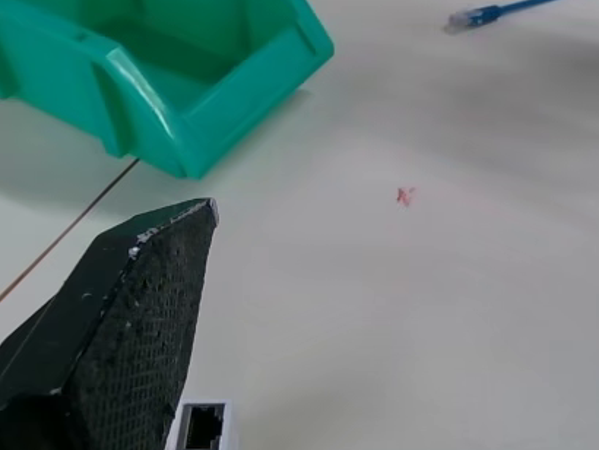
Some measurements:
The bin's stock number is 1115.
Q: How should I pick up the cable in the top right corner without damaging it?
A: Hold it gently by the body of its plug and avoid tugging or sharply bending the cord.
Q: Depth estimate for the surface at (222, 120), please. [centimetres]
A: Around 27.4 centimeters
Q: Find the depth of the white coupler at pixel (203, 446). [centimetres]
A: Around 18.3 centimeters
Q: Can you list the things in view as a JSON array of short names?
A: ["green bin", "blue cable with a clear plug", "white piece with a dark socket", "black gripper finger", "thin brown line", "small red mark", "white surface"]
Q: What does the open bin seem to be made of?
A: It looks like it is made of smooth, molded plastic.
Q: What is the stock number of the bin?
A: It's 1115.
